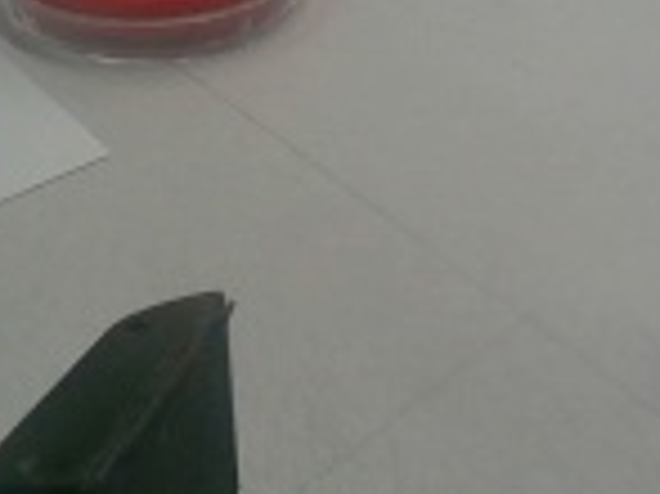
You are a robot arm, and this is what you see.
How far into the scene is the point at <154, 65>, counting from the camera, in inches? about 9.7 inches
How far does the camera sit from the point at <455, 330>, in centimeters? about 18.2 centimeters
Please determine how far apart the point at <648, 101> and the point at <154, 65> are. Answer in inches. about 4.8 inches
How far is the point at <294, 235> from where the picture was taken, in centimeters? about 20.1 centimeters
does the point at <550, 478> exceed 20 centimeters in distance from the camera no
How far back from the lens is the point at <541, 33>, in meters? about 0.261 meters
